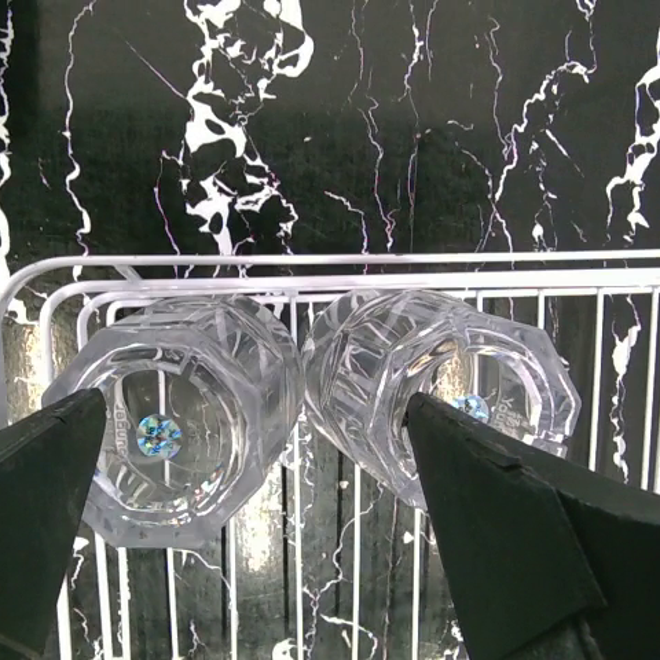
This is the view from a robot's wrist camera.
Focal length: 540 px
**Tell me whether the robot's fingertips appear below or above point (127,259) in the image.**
Below

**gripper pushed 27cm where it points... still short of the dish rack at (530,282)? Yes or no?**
No

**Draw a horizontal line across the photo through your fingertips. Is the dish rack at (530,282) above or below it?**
Above

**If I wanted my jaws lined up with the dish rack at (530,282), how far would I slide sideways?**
13.9cm right

